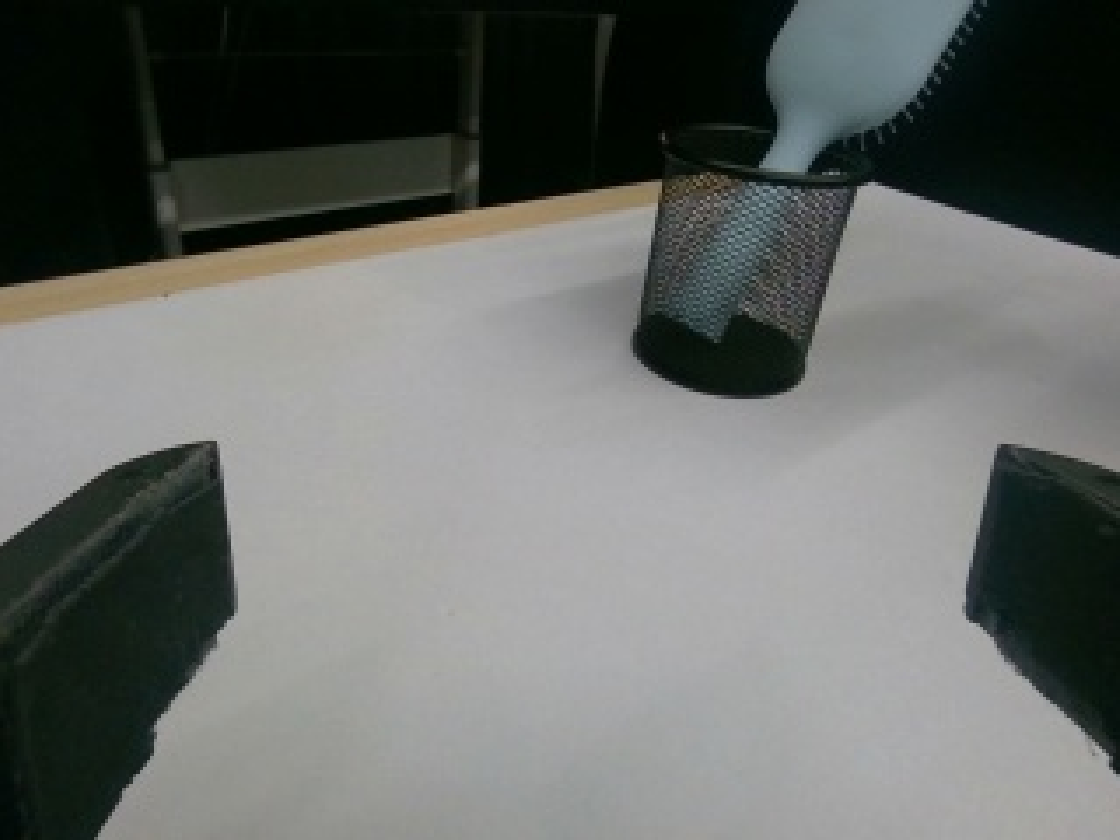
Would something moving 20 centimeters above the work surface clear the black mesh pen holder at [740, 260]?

Yes

